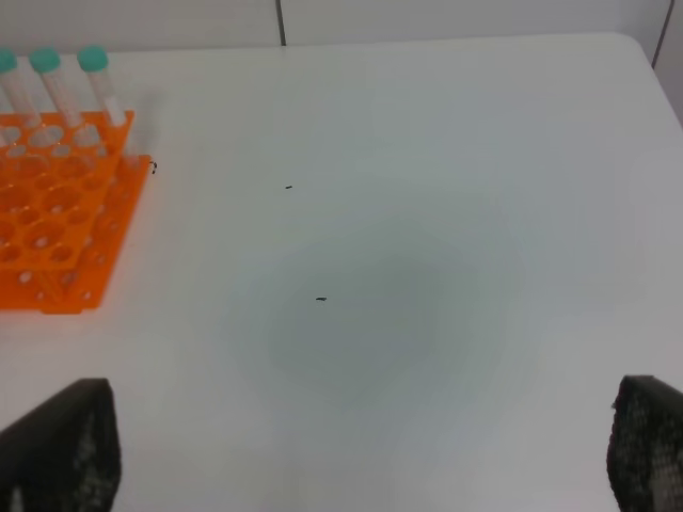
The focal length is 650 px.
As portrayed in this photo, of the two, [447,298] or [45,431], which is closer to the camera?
[45,431]

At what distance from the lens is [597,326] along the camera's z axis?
44.9 cm

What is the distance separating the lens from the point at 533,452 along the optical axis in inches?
15.41

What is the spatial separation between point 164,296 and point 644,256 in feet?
1.170

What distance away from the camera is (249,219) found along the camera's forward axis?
52.7 centimetres

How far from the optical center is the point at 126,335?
0.455m

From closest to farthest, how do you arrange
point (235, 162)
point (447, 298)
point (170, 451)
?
point (170, 451)
point (447, 298)
point (235, 162)

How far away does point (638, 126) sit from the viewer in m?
0.590

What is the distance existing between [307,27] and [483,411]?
462 millimetres

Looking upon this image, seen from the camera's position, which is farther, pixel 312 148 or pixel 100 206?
pixel 312 148

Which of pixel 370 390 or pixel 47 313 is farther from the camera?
pixel 47 313

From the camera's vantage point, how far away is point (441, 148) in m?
0.578

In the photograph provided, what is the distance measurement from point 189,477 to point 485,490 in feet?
0.567

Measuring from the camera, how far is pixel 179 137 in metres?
0.598

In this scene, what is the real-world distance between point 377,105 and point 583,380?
0.325 m

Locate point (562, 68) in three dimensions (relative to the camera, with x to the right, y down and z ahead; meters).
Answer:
(0.218, -0.188, 0.653)

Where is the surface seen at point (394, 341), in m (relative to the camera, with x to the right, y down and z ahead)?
(0.035, 0.058, 0.446)

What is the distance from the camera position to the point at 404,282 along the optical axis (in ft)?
1.575

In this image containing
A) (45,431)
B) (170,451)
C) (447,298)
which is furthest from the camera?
(447,298)

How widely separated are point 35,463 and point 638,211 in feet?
1.695

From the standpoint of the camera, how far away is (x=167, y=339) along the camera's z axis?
45.3 centimetres

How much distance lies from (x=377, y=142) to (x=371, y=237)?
11.6 centimetres

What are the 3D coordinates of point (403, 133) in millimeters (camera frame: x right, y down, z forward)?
(55, -112, 593)
